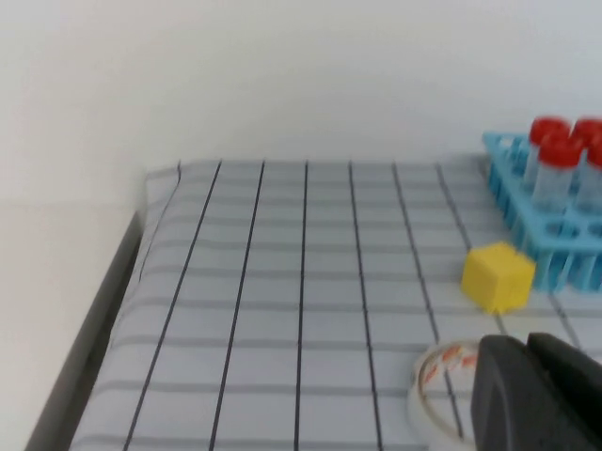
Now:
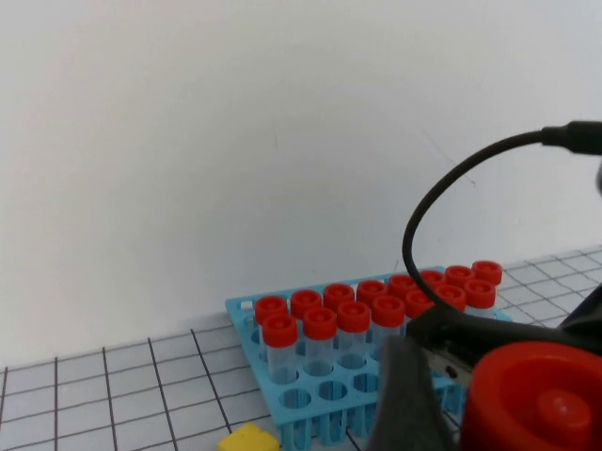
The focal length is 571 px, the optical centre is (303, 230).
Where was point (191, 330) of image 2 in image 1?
[437, 165]
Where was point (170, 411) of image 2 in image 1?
[412, 224]
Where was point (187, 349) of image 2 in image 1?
[431, 181]
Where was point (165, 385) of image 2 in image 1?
[407, 204]
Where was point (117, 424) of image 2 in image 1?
[359, 222]
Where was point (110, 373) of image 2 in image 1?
[355, 185]
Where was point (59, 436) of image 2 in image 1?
[307, 220]
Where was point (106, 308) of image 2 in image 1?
[362, 122]
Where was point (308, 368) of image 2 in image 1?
[578, 207]
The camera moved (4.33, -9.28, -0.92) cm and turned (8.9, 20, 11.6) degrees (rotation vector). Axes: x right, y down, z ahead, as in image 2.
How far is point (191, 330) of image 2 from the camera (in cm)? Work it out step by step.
Match in image 1: (437, 165)
Lens distortion: small
Without the rotation = (437, 165) rotated by (-8.9, -20, -11.6) degrees = (229, 250)
Shift in y = 250 - 330 = -80 px
Pixels from centre = 250 - 230 = 20 px
Depth = (focal length * move down - pixels from centre * move ahead) / shift = (571 * (-9.28) - 20 * (-0.92)) / (-80) = (-5298.88 - (-18.4)) / (-80) = -5280.48 / (-80) = 66.0 cm
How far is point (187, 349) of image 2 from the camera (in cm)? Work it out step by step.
Match in image 1: (431, 181)
Lens distortion: small
Without the rotation = (431, 181) rotated by (-8.9, -20, -11.6) degrees = (227, 266)
Shift in y = 266 - 349 = -83 px
Pixels from centre = 266 - 230 = 36 px
Depth = (focal length * move down - pixels from centre * move ahead) / shift = (571 * (-9.28) - 36 * (-0.92)) / (-83) = (-5298.88 - (-33.12)) / (-83) = -5265.76 / (-83) = 63.4 cm
